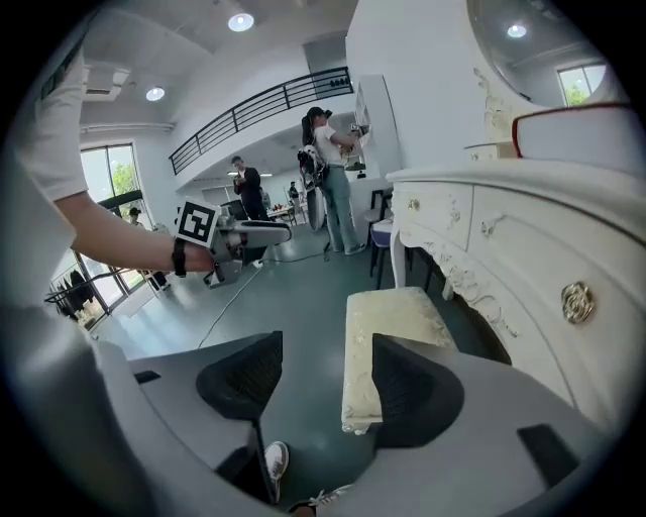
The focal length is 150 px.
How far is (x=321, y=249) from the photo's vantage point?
2.040 m

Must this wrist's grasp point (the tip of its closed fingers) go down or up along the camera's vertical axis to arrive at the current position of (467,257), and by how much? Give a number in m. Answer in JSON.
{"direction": "up", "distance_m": 0.054}

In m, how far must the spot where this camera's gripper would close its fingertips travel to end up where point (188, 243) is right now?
0.245

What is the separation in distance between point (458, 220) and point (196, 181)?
6.890 metres

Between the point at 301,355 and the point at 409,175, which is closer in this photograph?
the point at 409,175

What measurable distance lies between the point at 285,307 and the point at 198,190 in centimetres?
647.3

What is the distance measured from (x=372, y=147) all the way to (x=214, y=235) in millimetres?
1886

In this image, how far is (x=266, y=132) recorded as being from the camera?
2.980 m

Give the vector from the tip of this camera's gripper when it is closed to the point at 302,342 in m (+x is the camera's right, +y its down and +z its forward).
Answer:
(-0.135, 0.439, 0.706)

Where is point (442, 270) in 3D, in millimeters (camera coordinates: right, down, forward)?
(263, 27, 296)

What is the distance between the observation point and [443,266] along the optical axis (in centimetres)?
29.0

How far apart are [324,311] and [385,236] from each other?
2.057 ft

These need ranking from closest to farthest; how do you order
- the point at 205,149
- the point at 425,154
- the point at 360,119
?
the point at 425,154
the point at 360,119
the point at 205,149

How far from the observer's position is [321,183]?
137.2cm

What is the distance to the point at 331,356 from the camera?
705mm

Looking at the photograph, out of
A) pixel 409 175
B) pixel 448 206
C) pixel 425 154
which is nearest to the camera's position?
pixel 448 206

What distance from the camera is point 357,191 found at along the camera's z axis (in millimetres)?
1566

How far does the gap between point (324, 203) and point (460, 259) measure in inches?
58.59

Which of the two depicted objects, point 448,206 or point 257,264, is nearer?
point 448,206

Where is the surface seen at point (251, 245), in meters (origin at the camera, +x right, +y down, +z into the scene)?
(-0.134, -0.022, 0.256)

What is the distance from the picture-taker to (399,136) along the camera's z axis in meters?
1.182

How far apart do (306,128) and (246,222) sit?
147.7cm

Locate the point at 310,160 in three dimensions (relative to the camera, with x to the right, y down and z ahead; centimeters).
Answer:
(-15.0, -89.8, 124.4)

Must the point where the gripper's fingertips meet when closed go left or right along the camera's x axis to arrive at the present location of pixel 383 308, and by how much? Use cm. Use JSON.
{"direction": "right", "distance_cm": 16.2}

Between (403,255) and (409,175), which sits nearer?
(409,175)

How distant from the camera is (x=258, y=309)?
1.149m

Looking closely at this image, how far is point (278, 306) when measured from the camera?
1146mm
